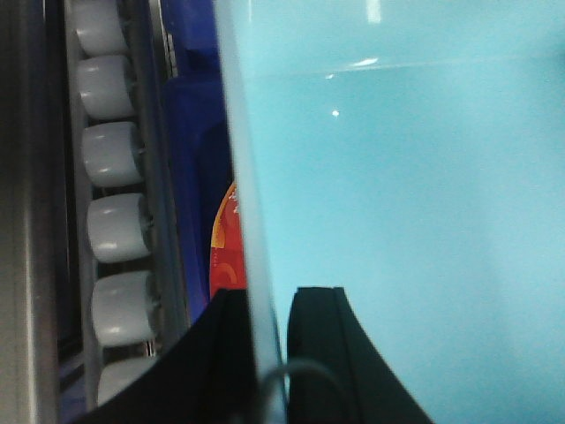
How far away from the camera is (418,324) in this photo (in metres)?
0.200

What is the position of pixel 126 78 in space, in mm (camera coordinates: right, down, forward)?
(-82, -65, 248)

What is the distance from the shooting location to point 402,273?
0.204 meters

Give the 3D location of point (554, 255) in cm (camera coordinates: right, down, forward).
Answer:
(13.4, 3.0, 20.8)

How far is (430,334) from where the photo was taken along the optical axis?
0.199m

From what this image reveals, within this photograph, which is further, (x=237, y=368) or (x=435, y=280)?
(x=435, y=280)

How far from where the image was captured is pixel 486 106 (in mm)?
222

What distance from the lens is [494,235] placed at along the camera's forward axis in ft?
0.681

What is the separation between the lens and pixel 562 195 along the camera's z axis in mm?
212

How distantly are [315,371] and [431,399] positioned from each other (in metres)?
0.143

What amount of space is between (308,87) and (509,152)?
105 millimetres

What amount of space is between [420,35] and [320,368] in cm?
18.0

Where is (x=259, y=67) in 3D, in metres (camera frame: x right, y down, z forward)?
(-0.007, -0.063, 0.218)

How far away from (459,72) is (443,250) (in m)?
0.092

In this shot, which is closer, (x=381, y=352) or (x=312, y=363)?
(x=312, y=363)

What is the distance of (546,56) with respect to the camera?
227 millimetres

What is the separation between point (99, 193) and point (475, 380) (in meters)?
0.208

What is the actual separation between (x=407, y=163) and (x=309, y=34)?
7.7 centimetres

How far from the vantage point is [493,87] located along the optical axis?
0.225 meters

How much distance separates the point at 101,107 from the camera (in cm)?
24.7

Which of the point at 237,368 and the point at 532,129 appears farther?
the point at 532,129
